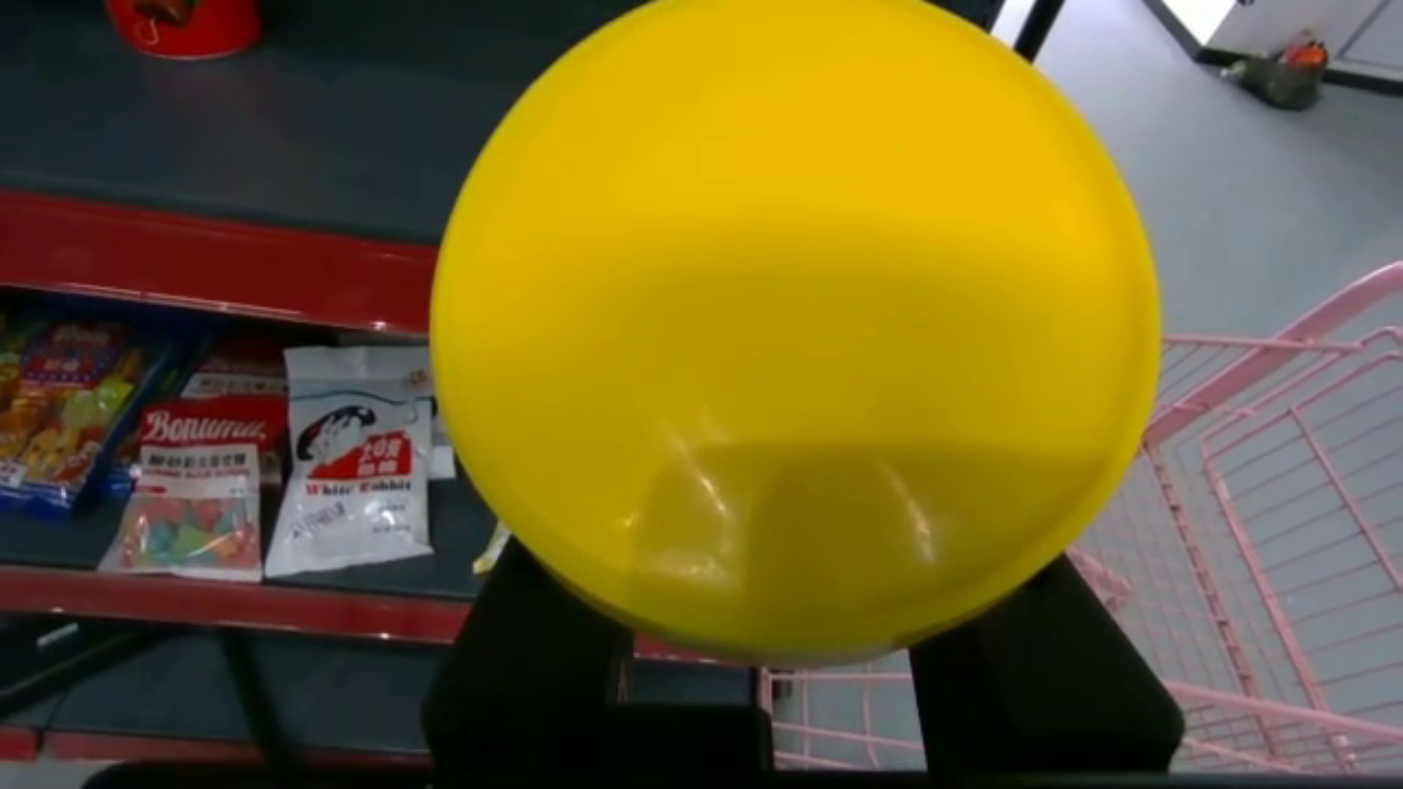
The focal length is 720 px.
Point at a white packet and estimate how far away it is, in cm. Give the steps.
Pixel: (354, 518)
Endpoints: (348, 349), (348, 566)
Span in the image = 566 - 349 = 217 px
True span ~ 21.2 cm
Distance from the camera = focal length * true span / span in the image = 720 * 21.2 / 217 = 70.3 cm
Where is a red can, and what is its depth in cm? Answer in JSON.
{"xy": [172, 40], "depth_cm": 36.3}
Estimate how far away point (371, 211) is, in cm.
31.6
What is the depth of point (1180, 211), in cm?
234.2
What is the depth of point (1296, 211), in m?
2.438
